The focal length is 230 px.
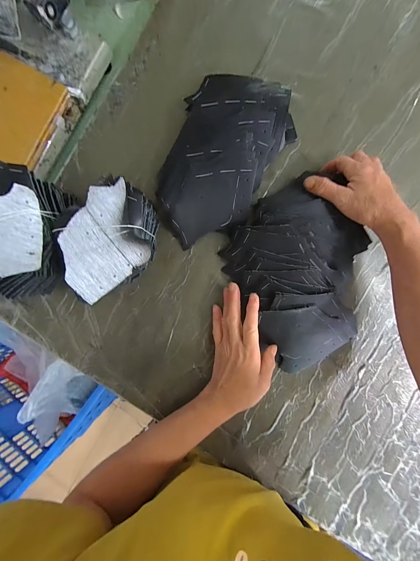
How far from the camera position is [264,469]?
339mm

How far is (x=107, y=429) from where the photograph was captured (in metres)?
1.126

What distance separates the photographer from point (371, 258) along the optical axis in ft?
1.151

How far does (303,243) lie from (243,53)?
12.35 inches

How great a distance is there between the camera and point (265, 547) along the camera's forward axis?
193 millimetres

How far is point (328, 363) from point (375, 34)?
0.503m

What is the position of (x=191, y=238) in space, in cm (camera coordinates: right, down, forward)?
(-2.8, -6.4, 35.7)

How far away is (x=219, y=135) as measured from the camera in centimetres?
31.3

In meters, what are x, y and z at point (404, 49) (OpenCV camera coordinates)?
(0.294, -0.347, 0.351)

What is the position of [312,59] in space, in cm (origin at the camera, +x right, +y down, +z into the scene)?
(15.7, -33.9, 35.8)

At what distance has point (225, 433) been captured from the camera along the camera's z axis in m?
0.345

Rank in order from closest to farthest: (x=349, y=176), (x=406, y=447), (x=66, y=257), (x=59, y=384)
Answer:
(x=66, y=257) < (x=349, y=176) < (x=406, y=447) < (x=59, y=384)

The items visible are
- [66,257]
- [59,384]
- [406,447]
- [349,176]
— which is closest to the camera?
[66,257]

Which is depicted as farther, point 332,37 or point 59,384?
point 59,384

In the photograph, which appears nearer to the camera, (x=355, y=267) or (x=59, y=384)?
(x=355, y=267)

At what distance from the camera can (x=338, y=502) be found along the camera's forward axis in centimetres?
33.4

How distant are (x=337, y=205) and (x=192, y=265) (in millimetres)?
214

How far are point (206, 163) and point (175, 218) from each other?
8.5 cm

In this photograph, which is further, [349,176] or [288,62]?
[288,62]

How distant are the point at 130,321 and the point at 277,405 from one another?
255mm

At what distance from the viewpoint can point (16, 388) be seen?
865 millimetres

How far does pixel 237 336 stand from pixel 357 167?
0.264m

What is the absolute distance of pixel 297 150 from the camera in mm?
361
